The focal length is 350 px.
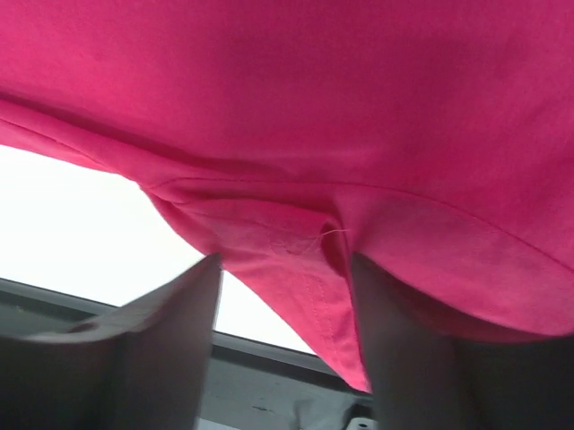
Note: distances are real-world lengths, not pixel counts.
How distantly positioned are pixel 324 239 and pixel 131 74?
93 millimetres

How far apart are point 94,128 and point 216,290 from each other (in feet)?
0.266

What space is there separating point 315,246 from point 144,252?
0.098 metres

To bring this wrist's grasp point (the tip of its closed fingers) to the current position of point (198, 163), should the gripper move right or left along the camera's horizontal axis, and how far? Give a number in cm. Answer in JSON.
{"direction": "left", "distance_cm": 3.4}

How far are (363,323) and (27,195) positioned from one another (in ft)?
0.580

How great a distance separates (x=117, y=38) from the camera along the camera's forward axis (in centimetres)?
11.4

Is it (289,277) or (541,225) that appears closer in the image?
(541,225)

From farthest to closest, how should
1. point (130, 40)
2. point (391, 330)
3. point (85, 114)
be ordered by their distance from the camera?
point (85, 114) > point (130, 40) > point (391, 330)

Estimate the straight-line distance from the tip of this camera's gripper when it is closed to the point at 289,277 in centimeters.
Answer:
1.9

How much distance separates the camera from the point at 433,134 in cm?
11.0

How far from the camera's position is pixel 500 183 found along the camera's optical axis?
0.115 metres

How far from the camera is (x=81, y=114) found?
5.35 inches

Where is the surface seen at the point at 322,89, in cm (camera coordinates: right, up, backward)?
(1.1, 4.1, -10.8)

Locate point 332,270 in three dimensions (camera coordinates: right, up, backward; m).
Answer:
(0.019, -0.022, -0.153)

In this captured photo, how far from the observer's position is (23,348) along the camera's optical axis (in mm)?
42

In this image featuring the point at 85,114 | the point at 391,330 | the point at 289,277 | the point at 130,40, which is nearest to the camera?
the point at 391,330

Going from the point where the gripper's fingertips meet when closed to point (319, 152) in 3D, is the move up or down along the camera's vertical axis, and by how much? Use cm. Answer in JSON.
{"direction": "up", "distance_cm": 4.1}

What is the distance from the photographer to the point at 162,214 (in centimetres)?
15.5

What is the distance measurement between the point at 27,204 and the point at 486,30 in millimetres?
215

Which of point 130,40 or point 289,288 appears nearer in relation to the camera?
point 130,40

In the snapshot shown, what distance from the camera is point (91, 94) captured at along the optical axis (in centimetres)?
12.9

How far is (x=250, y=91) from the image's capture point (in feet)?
0.374

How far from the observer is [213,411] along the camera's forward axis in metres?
0.321

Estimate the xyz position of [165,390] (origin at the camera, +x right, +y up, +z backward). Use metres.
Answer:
(-0.029, -0.040, -0.082)

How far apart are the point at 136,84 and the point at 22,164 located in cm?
8.5

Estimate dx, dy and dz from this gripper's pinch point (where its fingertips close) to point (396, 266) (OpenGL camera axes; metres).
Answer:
(0.048, -0.003, -0.001)
